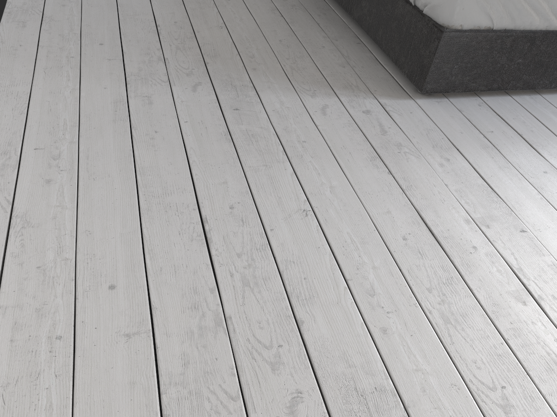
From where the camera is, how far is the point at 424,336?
4.01 ft

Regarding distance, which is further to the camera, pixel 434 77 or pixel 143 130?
pixel 434 77

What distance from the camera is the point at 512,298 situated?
4.43ft

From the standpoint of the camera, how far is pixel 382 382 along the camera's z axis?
1117 millimetres

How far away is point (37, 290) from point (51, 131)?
0.69m

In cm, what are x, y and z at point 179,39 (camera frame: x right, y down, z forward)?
(-47, -80, 230)

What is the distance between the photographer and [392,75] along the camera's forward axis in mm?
2298

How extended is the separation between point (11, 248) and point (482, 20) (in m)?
1.88

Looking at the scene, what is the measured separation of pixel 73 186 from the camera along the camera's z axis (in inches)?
57.9

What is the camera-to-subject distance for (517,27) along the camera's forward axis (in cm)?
203

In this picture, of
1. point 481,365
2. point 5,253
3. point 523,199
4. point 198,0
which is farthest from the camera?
point 198,0

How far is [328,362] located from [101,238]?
70 cm

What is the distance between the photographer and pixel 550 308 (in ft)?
4.41

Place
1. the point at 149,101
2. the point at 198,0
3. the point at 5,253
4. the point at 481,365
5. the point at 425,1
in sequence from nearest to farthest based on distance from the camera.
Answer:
the point at 481,365
the point at 5,253
the point at 149,101
the point at 425,1
the point at 198,0

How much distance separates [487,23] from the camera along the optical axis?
1.97 metres

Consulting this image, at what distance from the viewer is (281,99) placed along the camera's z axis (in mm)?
2002

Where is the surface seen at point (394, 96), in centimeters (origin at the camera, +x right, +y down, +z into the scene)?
(52, -49, 214)

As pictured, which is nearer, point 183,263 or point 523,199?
point 183,263

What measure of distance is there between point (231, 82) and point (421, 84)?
32.5 inches

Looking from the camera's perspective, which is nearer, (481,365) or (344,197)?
(481,365)

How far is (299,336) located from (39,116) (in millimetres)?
1226

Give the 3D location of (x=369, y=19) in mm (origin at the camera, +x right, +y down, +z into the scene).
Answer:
(469, -968, 2484)

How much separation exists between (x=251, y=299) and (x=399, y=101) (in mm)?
1273
